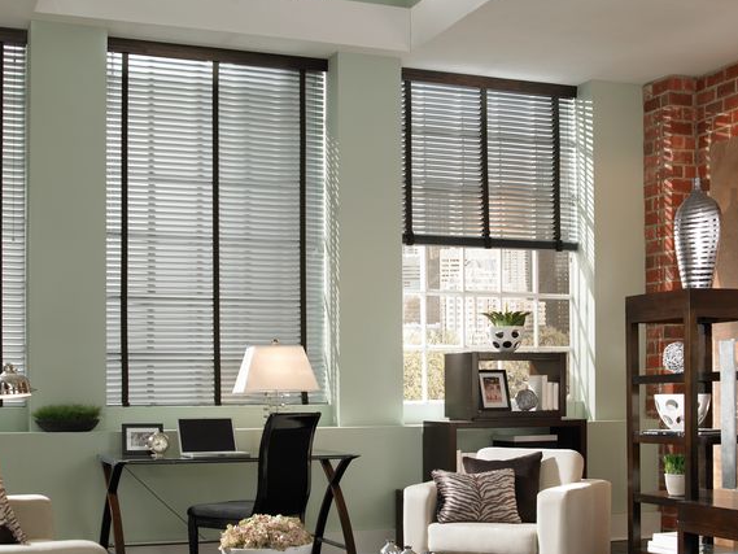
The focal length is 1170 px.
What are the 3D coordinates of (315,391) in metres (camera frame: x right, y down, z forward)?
(-0.33, 0.71, 7.28)

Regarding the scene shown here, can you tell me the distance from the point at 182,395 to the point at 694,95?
4122 mm

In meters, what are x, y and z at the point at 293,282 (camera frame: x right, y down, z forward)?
(-0.50, 0.03, 7.76)

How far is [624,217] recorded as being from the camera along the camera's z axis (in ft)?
27.7

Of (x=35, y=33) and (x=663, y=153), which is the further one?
(x=663, y=153)

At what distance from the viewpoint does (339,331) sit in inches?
301

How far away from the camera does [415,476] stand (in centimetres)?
770

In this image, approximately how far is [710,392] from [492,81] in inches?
119

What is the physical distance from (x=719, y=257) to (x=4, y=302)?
14.2 feet

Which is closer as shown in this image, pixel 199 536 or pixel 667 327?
pixel 199 536

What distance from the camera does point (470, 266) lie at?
27.4ft

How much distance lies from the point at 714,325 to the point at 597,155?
1996 millimetres

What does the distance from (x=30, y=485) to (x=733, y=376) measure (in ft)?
12.8

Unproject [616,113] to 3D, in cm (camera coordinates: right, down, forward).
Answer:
(179, -118, 845)

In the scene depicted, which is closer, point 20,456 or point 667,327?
point 20,456

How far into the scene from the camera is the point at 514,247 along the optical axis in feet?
27.5

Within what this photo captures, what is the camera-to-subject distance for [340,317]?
25.0 feet

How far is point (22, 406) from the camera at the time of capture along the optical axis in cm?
702

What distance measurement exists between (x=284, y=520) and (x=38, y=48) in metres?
3.67

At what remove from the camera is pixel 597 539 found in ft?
20.2

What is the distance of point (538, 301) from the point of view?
851cm
